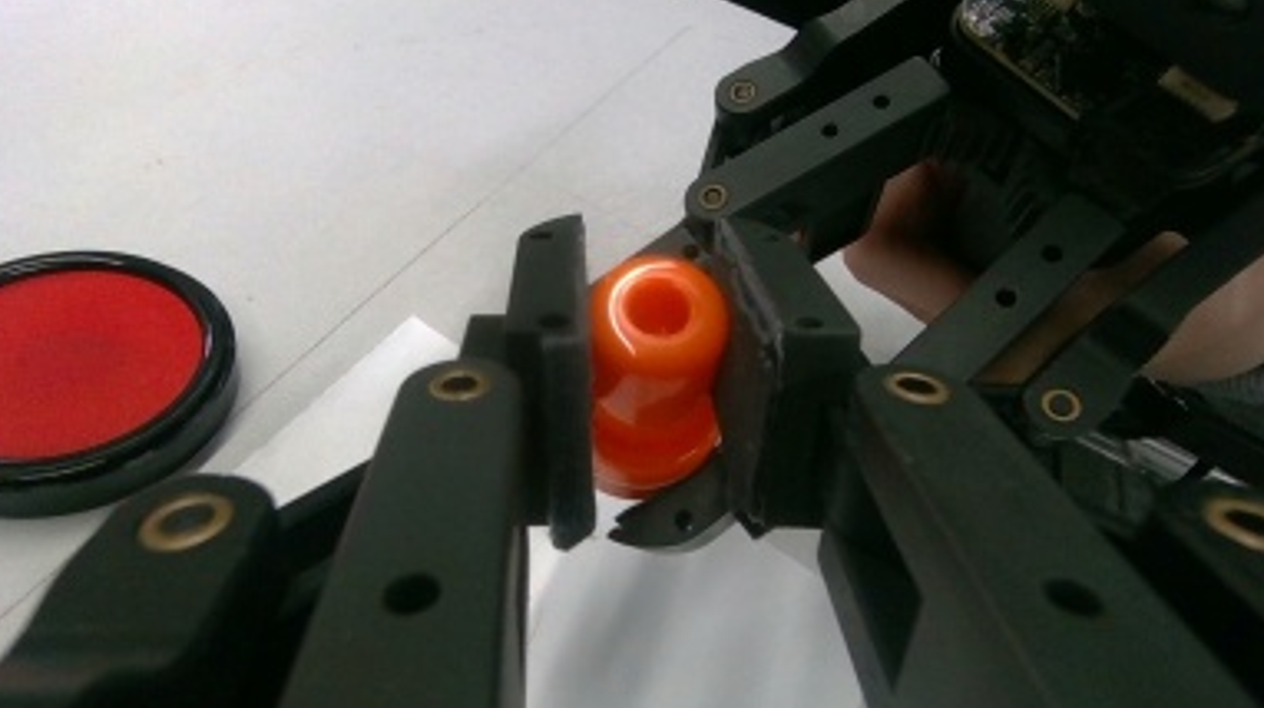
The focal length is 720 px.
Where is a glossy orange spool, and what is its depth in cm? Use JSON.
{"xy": [660, 315], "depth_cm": 10.0}
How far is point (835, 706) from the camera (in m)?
0.162
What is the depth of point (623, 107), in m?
0.318
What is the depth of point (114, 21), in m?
0.268
